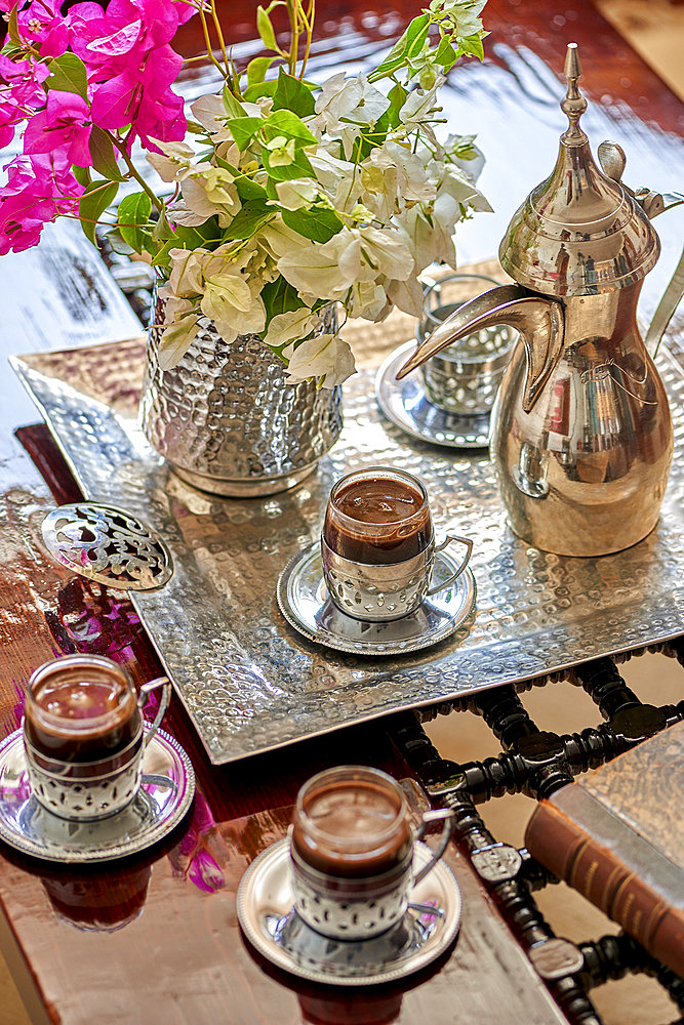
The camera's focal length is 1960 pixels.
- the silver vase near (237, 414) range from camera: 109.0 cm
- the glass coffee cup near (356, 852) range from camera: 82.2 cm
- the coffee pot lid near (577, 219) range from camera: 98.6 cm
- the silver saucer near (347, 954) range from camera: 85.0 cm
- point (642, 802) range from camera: 89.4 cm
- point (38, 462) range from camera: 117.2 cm
